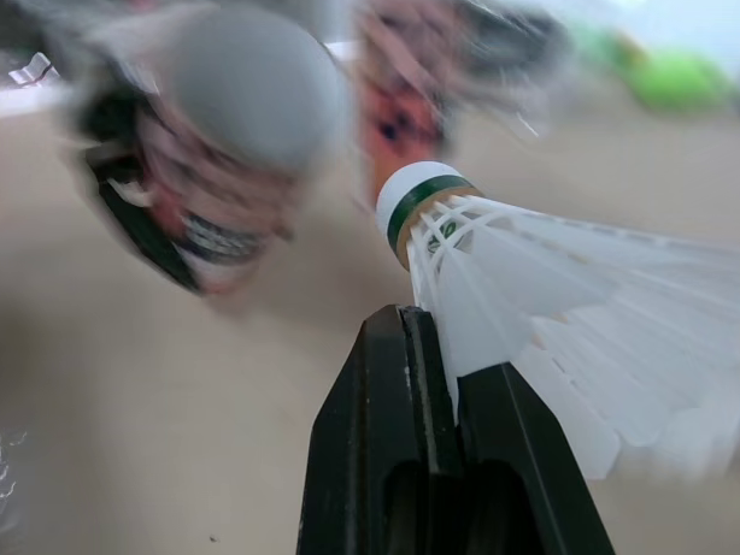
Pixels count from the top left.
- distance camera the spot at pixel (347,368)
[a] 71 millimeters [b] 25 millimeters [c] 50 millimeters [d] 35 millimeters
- [a]
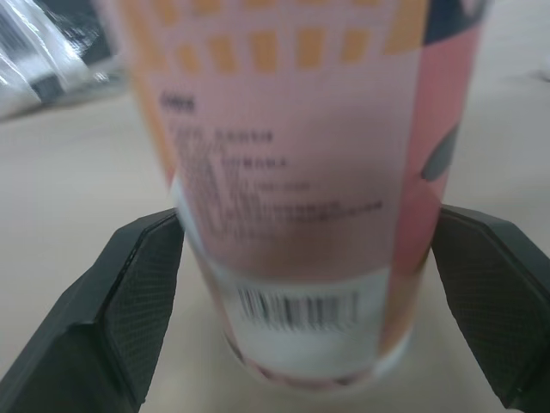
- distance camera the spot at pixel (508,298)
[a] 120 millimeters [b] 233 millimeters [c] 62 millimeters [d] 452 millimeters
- [c]
